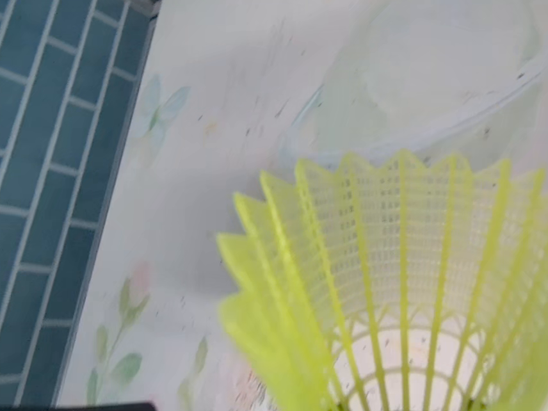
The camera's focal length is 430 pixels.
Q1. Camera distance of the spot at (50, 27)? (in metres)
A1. ~0.666m

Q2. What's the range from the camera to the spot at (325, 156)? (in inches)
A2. ~14.4in

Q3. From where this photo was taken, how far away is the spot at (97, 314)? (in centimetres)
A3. ~57.7cm

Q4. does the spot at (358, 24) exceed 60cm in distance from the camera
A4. no

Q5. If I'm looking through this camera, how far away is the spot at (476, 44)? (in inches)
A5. ~11.0in

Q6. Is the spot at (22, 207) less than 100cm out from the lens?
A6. yes

